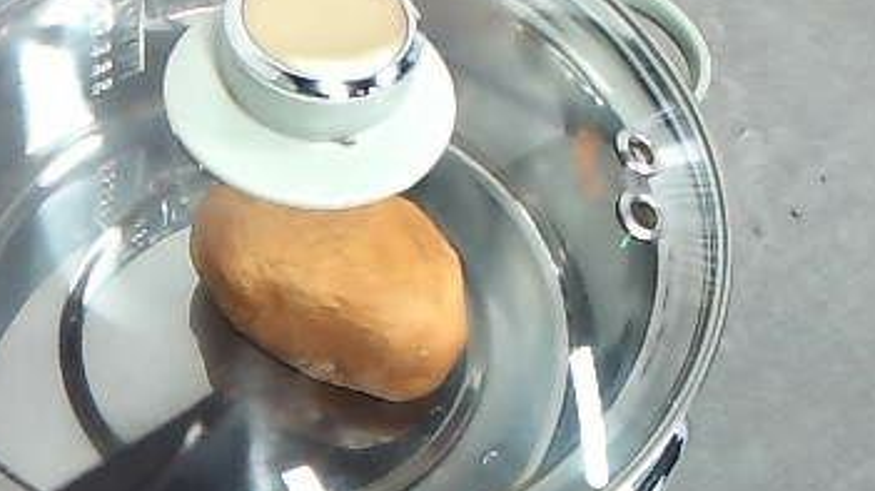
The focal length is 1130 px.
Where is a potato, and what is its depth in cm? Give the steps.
Pixel: (350, 295)
Edge pixels: (206, 286), (465, 303)
Size in the image = √((465 − 206)² + (303 − 286)²) = 260 px
True size ≈ 7.8 cm
Distance from the camera = focal length × true size / size in the image = 1130 × 7.8 / 260 = 33.9 cm
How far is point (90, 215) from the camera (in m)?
0.384
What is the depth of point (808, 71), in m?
0.606
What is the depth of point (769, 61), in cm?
60.1
